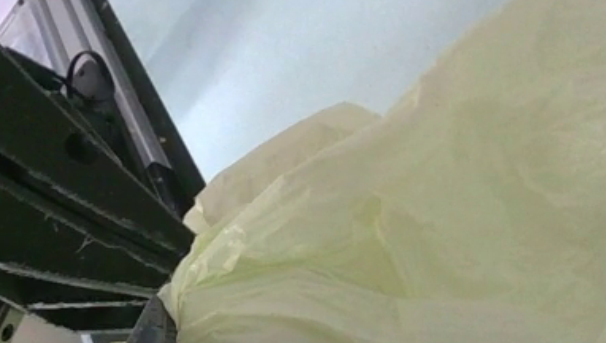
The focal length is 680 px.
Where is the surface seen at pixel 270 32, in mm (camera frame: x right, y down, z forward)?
(-26, -101, 513)

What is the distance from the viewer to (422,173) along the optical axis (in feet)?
0.519

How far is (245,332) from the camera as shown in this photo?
0.360 ft

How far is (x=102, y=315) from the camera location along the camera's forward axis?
0.205m

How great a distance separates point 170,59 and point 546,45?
43.3 centimetres

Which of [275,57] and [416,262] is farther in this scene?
[275,57]

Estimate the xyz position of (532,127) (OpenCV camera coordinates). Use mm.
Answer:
(53, -10, 173)

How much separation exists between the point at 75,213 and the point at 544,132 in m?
0.115

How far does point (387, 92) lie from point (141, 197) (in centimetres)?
27.8

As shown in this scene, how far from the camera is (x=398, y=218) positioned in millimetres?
151

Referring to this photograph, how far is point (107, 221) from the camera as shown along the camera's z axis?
0.557ft

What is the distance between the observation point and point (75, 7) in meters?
0.693

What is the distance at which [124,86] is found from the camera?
602 millimetres

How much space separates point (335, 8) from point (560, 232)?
33.8 cm

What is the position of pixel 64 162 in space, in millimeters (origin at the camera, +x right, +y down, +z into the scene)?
(-59, -2, 163)

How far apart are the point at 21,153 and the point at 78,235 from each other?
0.025 meters

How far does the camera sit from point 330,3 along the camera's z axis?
1.593 ft

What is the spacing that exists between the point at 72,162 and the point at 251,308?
0.237 ft

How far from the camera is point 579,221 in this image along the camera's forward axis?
0.562 ft
